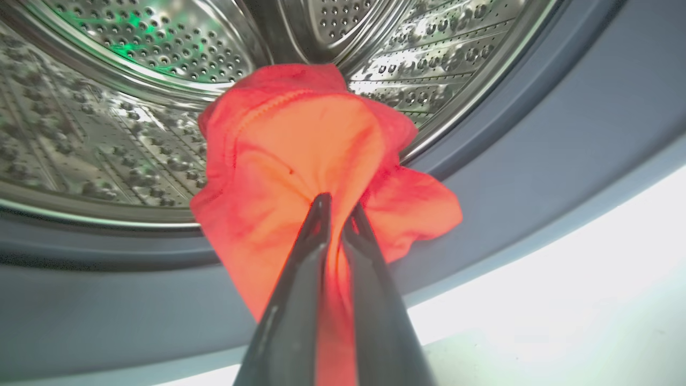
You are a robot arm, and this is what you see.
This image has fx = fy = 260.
Relative to the camera, point (481,247) sits at a depth of 0.142 m.
The vector from point (177,318) to point (539,214) has a length of 0.189 m.
Point (120,275) and point (481,247) are 0.190 m apart.
Point (571,201) lies at roughly 0.119 m from the camera.
